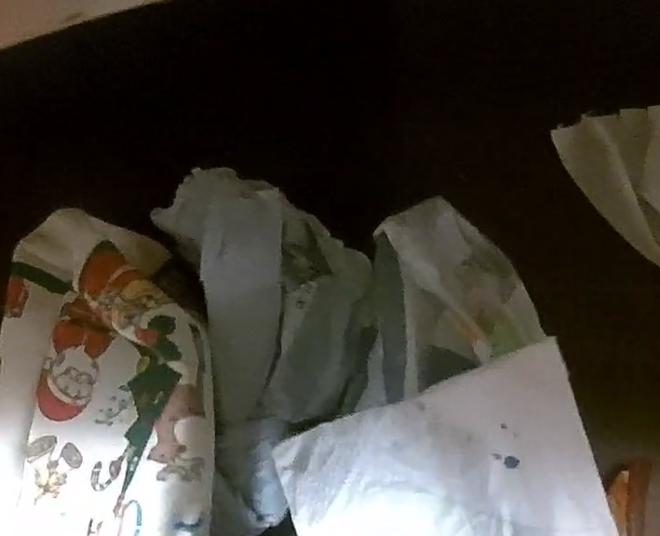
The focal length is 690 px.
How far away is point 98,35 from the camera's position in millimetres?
309

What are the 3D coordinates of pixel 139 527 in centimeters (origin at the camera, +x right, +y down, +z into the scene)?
(-5.4, 6.8, 17.5)

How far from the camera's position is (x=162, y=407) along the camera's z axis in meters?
0.190

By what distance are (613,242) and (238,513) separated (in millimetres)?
146

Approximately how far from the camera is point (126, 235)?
0.218 m

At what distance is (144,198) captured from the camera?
0.268 metres

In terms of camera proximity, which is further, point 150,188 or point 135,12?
point 135,12

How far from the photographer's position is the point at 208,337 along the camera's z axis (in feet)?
0.649

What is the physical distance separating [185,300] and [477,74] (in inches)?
5.22

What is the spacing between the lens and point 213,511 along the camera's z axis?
0.186 metres

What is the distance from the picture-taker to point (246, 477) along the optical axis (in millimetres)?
189

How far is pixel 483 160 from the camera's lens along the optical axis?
236 mm

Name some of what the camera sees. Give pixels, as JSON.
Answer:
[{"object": "white napkin", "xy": [456, 516]}]

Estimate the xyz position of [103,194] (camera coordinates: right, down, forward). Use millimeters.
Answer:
(-93, -33, 275)

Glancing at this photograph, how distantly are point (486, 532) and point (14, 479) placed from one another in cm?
17.3

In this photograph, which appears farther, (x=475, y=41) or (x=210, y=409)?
(x=475, y=41)

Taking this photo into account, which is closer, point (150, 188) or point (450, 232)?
point (450, 232)

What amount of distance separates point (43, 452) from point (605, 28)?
0.256m
